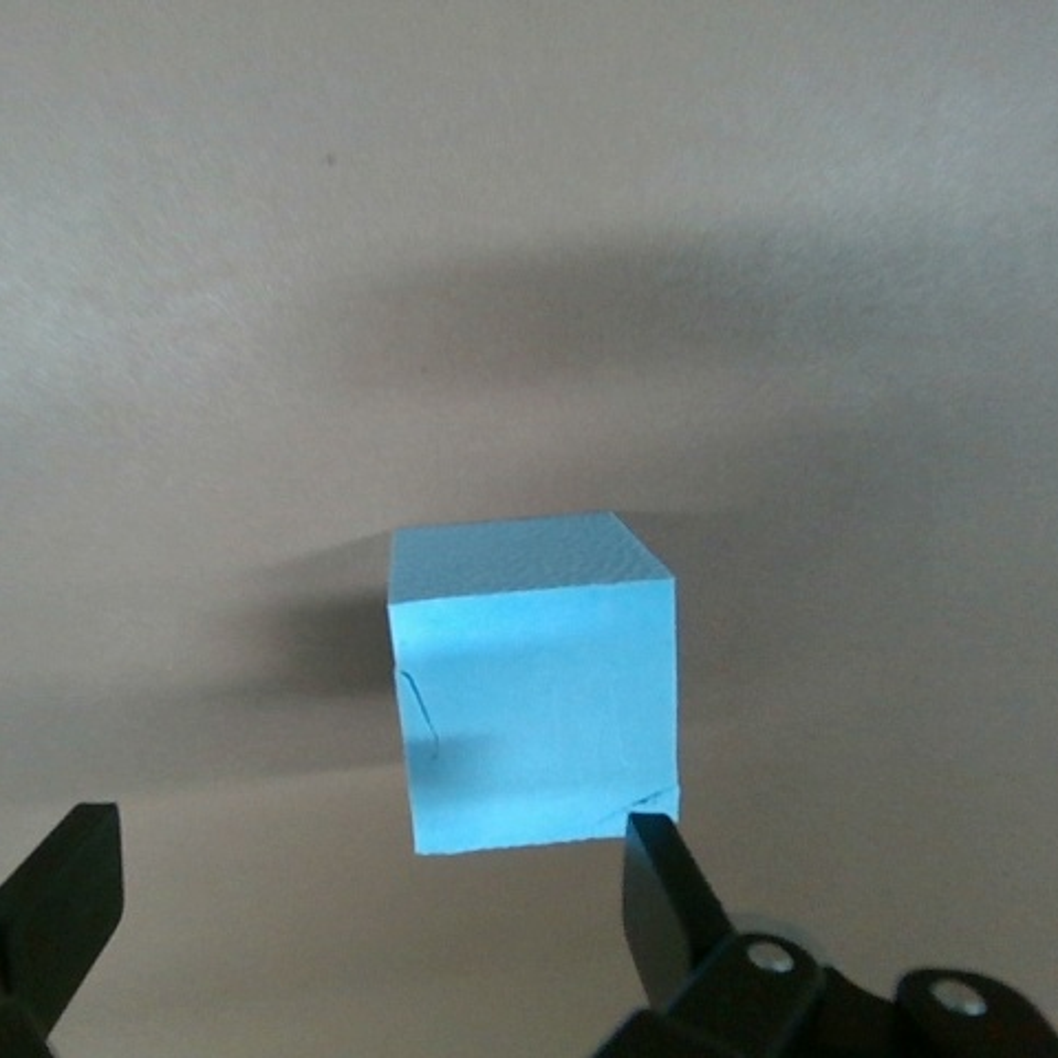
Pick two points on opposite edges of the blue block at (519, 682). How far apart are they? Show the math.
Actual size ≈ 5.7 cm
Edge pixels: (397, 693), (676, 670)
Apparent size = sqrt((676 - 397)^2 + (693 - 670)^2) = 280 px
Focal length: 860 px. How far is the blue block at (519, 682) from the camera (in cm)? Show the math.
Distance = focal length * actual size / apparent size = 860 * 5.7 / 280 = 17.5 cm
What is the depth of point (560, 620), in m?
0.169
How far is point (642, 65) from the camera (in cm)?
20.4
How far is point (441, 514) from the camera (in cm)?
23.0
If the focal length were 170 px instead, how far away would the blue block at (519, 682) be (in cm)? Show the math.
Distance = focal length * actual size / apparent size = 170 * 5.7 / 280 = 3.5 cm
